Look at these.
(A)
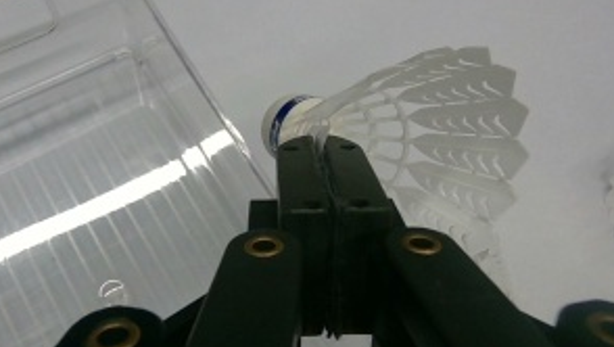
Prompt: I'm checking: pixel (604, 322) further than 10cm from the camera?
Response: no

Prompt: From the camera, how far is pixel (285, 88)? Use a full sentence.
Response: The depth of pixel (285, 88) is 27.8cm.

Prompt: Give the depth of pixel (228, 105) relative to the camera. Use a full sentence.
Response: The camera is separated from pixel (228, 105) by 26.7cm.

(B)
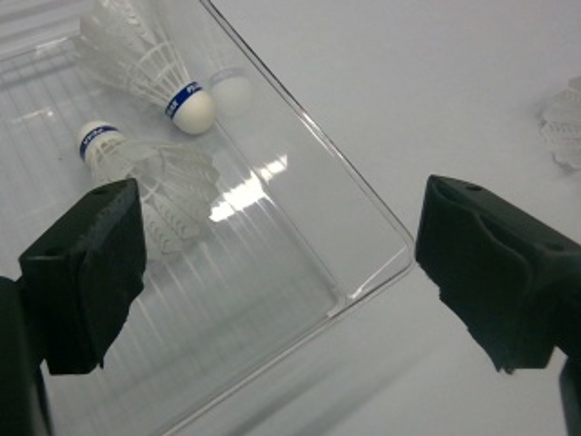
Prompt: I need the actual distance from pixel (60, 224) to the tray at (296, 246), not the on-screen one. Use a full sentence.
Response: The vector from pixel (60, 224) to the tray at (296, 246) has a length of 15.2cm.

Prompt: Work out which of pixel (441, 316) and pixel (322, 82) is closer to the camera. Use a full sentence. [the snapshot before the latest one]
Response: Between pixel (441, 316) and pixel (322, 82), the one that comes first in depth is pixel (441, 316).

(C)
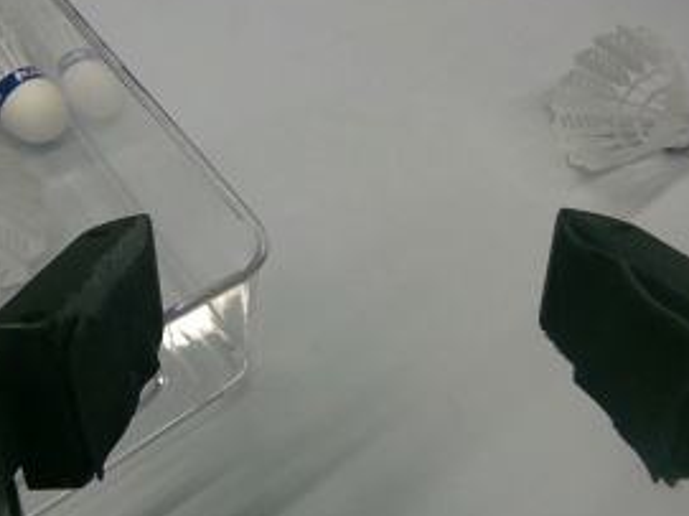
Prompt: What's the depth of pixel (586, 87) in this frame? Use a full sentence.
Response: The camera is separated from pixel (586, 87) by 28.6cm.

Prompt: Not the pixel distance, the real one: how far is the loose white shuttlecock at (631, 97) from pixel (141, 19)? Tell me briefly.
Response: Straight-line distance, the loose white shuttlecock at (631, 97) to pixel (141, 19): 25.5cm.

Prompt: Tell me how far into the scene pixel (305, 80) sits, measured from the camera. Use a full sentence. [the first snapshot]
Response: The z-distance from the camera to pixel (305, 80) is 28.3cm.

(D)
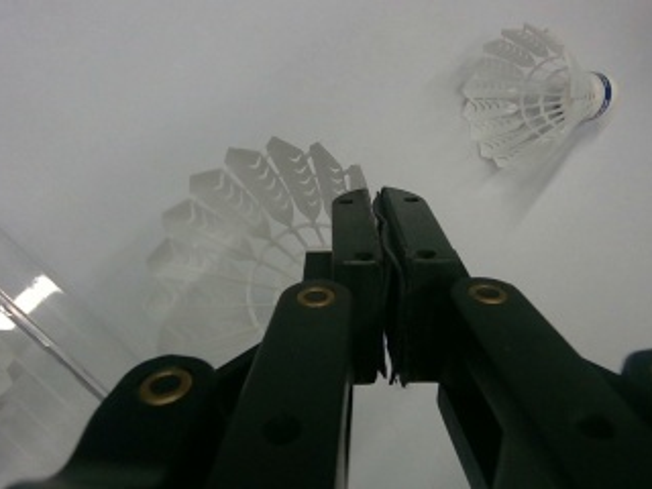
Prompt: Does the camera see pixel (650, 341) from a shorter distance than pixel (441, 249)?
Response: no

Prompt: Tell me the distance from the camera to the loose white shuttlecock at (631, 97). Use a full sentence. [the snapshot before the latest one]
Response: The depth at the loose white shuttlecock at (631, 97) is 28.5cm.

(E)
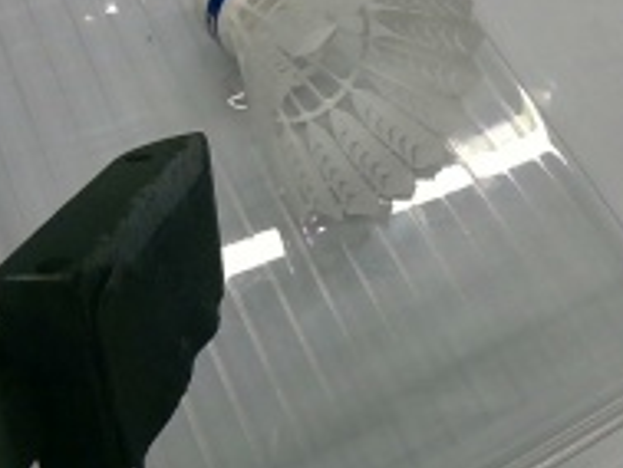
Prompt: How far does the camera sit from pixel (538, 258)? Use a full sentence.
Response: The distance from the camera to pixel (538, 258) comes out to 18.9cm.

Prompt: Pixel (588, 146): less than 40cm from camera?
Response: yes

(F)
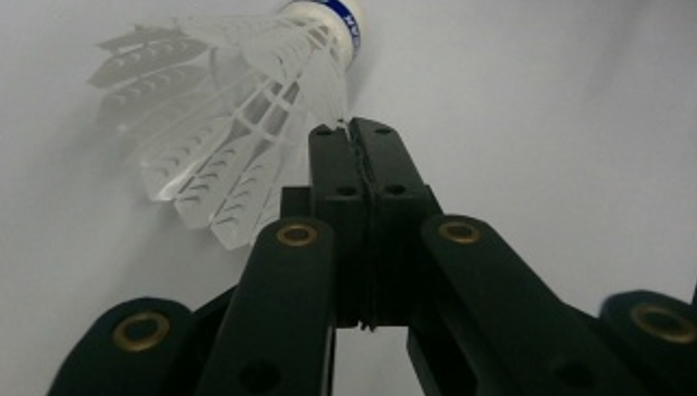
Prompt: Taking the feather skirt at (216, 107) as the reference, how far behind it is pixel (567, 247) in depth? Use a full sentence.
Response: The difference in camera distance, pixel (567, 247) minus the feather skirt at (216, 107), is 5.2cm.

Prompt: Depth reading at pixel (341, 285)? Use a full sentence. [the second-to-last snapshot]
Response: The z-distance from the camera to pixel (341, 285) is 19.0cm.

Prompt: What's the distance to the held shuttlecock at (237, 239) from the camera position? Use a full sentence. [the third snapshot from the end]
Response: Judging by eye, the held shuttlecock at (237, 239) is 20.2cm from the camera.

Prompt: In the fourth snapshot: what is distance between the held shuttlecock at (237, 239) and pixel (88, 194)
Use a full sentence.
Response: Going straight from the held shuttlecock at (237, 239) to pixel (88, 194) covers 6.9cm.

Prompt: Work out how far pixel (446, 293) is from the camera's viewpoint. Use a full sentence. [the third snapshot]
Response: Relative to the camera, pixel (446, 293) sits at a depth of 22.4cm.

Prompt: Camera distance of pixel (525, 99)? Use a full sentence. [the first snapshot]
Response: The camera sees pixel (525, 99) at a depth of 30.7cm.

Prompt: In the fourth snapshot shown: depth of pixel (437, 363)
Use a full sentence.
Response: Seen from the camera, pixel (437, 363) lies at a depth of 8.8cm.

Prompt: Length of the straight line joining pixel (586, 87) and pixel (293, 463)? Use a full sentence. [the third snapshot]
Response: The vector from pixel (586, 87) to pixel (293, 463) has a length of 23.2cm.

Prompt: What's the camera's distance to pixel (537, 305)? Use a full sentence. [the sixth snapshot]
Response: Pixel (537, 305) appears at a camera distance of 6.3cm.

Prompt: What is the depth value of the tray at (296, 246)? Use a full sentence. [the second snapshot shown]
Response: From where the picture was taken, the tray at (296, 246) is about 22.1cm away.

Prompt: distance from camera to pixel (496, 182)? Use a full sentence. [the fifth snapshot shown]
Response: Pixel (496, 182) has a depth from the camera of 20.0cm.

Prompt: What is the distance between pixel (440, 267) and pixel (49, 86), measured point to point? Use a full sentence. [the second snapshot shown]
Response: Pixel (440, 267) and pixel (49, 86) sit about 25.4cm from each other.

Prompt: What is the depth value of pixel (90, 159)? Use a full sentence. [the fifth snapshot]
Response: Along the camera's viewing axis, pixel (90, 159) is 20.9cm out.

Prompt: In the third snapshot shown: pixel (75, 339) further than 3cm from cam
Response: yes

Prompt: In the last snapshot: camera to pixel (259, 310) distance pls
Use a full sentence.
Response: The depth of pixel (259, 310) is 6.1cm.

